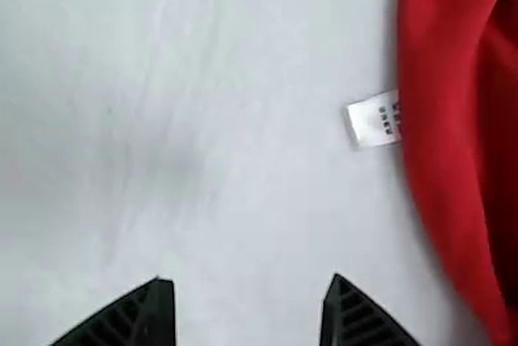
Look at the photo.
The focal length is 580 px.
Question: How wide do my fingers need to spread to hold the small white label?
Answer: 0.016 m

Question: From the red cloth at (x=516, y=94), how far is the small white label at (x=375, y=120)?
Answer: 0.042 m

